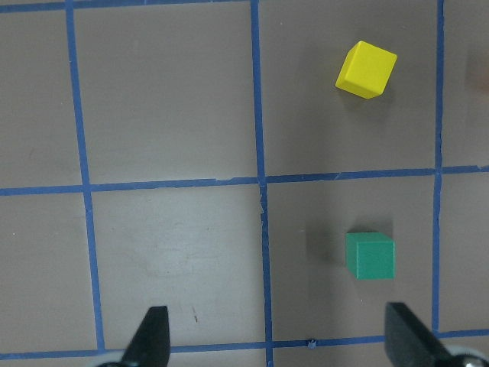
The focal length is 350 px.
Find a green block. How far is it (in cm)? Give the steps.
Pixel: (370, 251)
Edge pixels: (346, 255), (394, 255)
Size in pixels = 394 - 346 = 48 px
True size ~ 6.2 cm
Distance = focal length * true size / size in pixels = 350 * 6.2 / 48 = 45.2 cm
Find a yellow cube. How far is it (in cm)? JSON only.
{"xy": [367, 68], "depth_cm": 42.3}
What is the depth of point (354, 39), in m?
0.467
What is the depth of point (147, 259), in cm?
49.8
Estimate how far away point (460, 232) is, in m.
0.497
